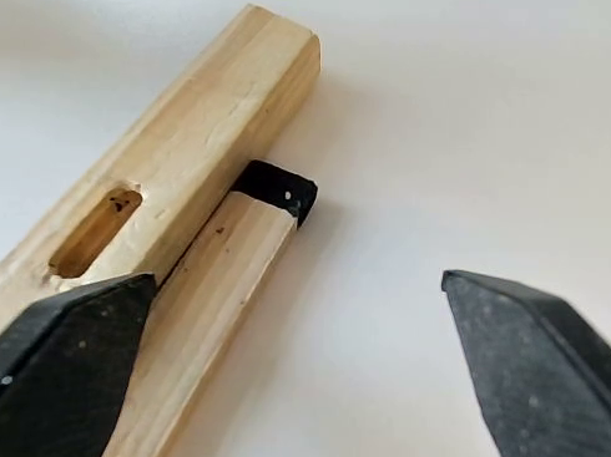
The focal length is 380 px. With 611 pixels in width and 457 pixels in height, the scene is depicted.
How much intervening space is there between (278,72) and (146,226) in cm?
7.2

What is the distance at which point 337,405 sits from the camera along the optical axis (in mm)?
108

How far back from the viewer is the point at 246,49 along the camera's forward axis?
143 millimetres

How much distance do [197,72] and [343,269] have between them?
8.5 cm

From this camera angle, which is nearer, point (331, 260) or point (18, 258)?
point (18, 258)

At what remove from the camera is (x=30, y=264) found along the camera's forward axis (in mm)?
99

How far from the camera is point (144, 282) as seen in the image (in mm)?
94

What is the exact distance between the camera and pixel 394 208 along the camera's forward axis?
0.142 metres

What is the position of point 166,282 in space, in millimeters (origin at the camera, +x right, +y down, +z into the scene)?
(-41, 16, 112)

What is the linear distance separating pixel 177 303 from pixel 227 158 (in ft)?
0.155

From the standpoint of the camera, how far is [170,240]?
0.358 ft

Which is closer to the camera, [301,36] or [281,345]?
[281,345]

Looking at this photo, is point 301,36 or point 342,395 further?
point 301,36

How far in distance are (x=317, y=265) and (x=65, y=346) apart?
3.15 inches

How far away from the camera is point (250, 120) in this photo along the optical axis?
0.420 ft

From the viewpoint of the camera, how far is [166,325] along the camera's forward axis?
0.105 m

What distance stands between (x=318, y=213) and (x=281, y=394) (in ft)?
0.209

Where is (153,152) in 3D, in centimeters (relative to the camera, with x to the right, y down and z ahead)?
(-4.6, -2.3, 11.9)

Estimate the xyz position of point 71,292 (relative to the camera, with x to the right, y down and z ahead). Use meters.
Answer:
(-0.047, 0.013, 0.076)

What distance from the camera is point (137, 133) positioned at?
12.2cm

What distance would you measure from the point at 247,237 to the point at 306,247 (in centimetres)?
2.2
